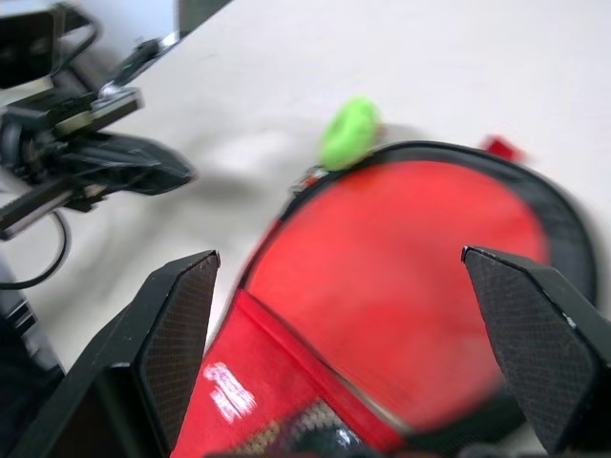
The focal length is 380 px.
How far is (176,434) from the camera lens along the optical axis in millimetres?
71

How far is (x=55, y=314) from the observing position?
11.67 inches

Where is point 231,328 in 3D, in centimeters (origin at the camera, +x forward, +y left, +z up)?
(21.6, 4.1, -5.7)

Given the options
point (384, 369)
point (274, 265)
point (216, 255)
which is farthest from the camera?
point (274, 265)

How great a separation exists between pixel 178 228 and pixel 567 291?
0.918 ft

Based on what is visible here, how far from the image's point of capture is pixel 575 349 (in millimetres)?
62

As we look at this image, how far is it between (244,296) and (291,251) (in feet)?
0.133

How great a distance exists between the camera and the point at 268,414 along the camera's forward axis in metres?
0.181

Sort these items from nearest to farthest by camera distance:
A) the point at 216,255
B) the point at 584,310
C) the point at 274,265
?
the point at 584,310 < the point at 216,255 < the point at 274,265

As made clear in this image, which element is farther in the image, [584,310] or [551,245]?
[551,245]

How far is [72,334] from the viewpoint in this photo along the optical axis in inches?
10.88

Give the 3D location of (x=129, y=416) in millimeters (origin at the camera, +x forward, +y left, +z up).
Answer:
(61, 29, -31)

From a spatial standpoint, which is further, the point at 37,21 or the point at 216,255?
the point at 37,21

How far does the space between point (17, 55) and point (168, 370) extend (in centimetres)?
21.1

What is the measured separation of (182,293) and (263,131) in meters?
0.288

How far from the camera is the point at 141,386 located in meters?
0.060

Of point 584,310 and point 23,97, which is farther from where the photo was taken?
point 23,97

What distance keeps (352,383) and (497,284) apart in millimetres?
110

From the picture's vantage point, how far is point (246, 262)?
256 mm

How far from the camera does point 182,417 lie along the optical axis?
0.075 m

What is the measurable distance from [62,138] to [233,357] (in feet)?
0.508

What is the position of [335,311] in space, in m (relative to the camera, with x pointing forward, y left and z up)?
(0.203, -0.018, -0.044)

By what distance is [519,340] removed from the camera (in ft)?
0.255
